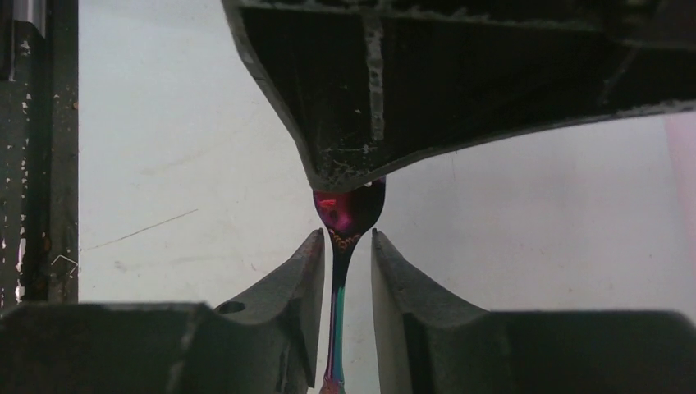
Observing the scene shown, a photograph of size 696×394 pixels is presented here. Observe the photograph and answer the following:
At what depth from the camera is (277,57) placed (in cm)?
6.6

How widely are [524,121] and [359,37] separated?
0.116 feet

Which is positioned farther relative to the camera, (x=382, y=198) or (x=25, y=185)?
(x=25, y=185)

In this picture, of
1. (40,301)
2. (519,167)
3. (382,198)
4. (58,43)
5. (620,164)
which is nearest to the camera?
(382,198)

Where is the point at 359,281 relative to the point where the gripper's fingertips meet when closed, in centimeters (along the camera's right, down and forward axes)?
(0.9, 5.5, 15.1)

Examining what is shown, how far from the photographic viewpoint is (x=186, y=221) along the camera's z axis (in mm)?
257

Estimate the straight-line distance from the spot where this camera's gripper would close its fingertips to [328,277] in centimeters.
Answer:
15.1

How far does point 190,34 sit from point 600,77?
0.295 meters

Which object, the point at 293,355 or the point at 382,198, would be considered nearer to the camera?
the point at 293,355

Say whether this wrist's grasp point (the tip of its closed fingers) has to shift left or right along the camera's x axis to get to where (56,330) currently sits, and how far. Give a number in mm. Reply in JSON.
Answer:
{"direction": "left", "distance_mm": 25}

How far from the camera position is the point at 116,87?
9.87 inches

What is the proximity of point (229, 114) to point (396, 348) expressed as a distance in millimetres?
249

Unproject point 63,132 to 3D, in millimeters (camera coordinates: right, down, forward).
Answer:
(-194, -44, 236)

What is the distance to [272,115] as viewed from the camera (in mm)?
292

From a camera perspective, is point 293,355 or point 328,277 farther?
point 328,277

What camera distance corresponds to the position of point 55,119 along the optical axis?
23.6 cm

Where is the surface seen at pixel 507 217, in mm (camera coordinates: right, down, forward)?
(166, 21, 373)

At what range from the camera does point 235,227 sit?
269 millimetres

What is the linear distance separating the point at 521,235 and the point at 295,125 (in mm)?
355

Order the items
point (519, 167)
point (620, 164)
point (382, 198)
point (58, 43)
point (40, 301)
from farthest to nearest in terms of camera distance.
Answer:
point (620, 164)
point (519, 167)
point (58, 43)
point (40, 301)
point (382, 198)

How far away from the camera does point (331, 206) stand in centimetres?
12.7

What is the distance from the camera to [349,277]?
29.8 cm

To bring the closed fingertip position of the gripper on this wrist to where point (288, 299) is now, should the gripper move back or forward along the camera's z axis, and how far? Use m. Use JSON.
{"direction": "back", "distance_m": 0.070}

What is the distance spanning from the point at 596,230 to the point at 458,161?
0.700 ft

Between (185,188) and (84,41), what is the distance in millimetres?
124

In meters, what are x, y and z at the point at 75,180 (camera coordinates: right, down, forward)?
(-0.184, -0.011, 0.235)

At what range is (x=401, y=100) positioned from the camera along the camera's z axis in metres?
0.075
